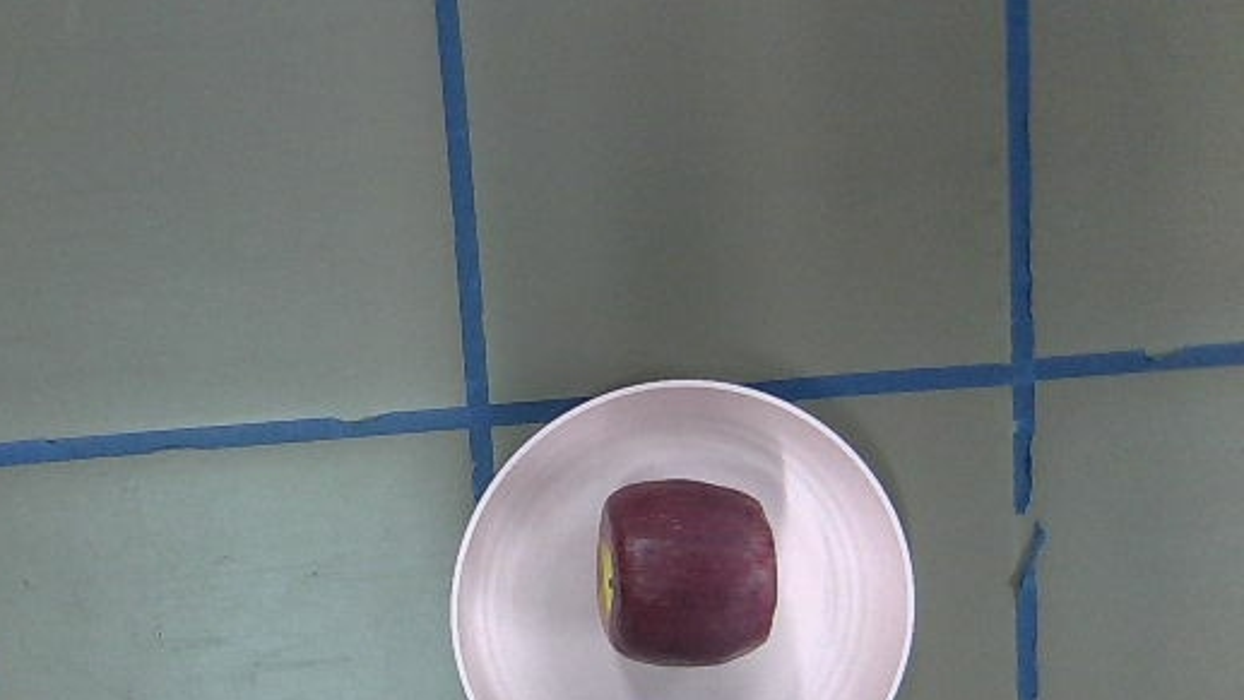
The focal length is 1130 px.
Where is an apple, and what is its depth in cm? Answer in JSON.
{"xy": [684, 547], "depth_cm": 42.2}
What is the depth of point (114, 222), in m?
0.481
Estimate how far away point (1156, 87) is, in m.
0.477
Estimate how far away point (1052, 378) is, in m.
0.492
